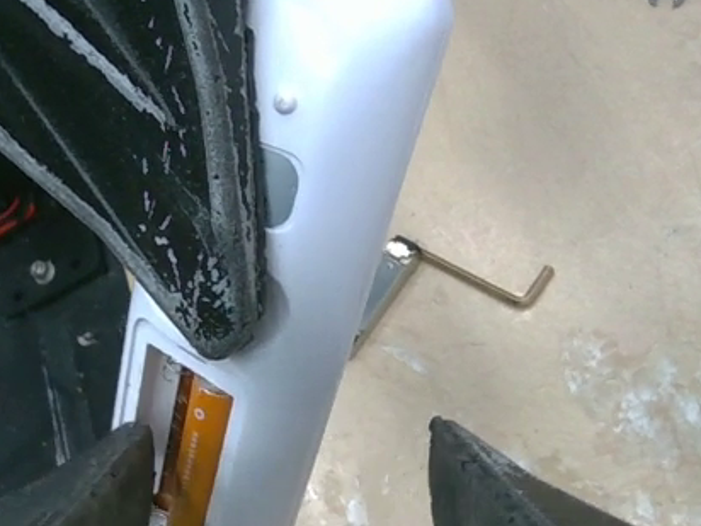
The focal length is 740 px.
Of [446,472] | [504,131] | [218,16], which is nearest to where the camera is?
[218,16]

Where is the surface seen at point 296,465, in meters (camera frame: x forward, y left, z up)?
(0.137, 0.010, -0.038)

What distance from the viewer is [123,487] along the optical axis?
11.6 centimetres

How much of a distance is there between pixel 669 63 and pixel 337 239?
0.278 m

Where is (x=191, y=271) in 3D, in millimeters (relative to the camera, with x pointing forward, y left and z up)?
(112, 25, -1)

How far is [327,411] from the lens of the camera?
13.6 centimetres

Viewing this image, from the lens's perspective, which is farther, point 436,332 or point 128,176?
point 436,332

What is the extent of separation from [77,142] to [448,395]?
0.741 feet

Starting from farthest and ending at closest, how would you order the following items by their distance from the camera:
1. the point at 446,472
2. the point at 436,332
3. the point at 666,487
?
1. the point at 436,332
2. the point at 666,487
3. the point at 446,472

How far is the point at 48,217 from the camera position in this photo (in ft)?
1.370

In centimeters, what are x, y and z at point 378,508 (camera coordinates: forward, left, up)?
(30.2, -1.1, -10.2)

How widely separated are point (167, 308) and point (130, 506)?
0.116 ft

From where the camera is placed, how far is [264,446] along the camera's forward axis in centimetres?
13.1

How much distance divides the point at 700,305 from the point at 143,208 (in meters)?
0.247

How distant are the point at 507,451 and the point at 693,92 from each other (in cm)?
17.3

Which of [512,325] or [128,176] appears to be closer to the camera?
[128,176]

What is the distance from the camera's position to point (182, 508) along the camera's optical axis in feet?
0.459

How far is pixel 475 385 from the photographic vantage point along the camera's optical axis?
12.19 inches

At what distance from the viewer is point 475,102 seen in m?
0.363

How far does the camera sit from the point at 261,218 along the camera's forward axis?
11.0 cm

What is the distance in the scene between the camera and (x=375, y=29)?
104mm

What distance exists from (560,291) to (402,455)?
9.5cm

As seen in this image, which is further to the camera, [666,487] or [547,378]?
[547,378]
